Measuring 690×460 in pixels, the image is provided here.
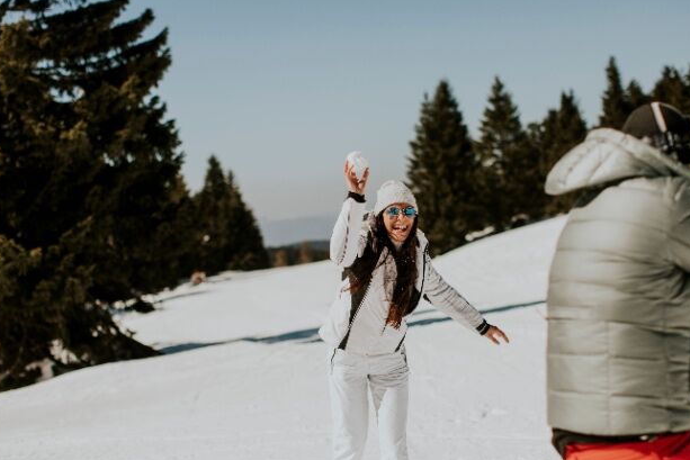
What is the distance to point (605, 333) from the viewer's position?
77.5 inches

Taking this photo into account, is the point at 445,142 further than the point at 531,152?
No

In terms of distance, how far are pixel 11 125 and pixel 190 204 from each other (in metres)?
4.05

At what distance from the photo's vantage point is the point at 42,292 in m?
11.8

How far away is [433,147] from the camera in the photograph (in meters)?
45.7

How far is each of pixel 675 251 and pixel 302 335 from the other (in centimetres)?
1428

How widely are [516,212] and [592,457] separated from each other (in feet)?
168

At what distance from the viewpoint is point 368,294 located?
3767 mm

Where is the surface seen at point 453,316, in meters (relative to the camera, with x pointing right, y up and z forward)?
(0.79, -0.63, 4.18)

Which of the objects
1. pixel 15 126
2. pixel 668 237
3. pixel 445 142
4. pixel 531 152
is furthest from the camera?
pixel 531 152

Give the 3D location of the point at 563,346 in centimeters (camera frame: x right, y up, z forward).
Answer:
(81, -43, 210)

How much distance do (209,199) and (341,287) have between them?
1336cm

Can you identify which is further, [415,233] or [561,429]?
[415,233]

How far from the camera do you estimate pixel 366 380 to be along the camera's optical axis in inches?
153

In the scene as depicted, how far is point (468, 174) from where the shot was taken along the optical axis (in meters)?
44.8

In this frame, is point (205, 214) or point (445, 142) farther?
point (445, 142)

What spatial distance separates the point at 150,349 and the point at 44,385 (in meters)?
3.74

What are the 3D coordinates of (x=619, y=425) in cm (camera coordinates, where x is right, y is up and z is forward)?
(95, -68, 195)

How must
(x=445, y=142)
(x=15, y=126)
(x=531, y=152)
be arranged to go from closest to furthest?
(x=15, y=126) < (x=445, y=142) < (x=531, y=152)

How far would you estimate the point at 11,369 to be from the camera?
12991 mm

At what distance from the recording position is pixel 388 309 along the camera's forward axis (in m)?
3.79

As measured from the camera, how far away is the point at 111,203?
13060 mm

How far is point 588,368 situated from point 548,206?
52801 millimetres
